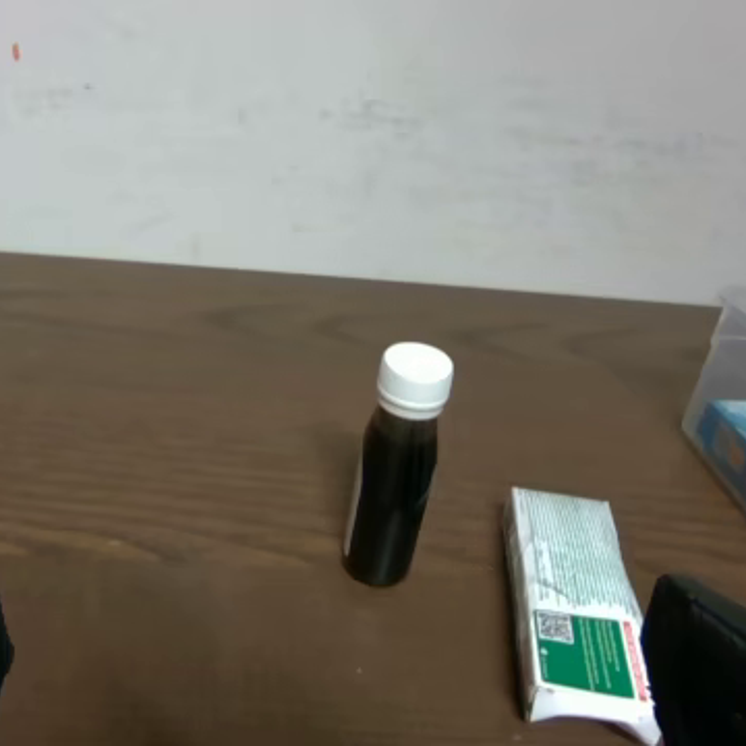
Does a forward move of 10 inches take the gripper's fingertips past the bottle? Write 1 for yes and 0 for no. 1
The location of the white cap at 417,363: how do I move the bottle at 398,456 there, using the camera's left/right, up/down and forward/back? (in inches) 0.2 inches right, then 1.5 inches up, then 0.4 inches back
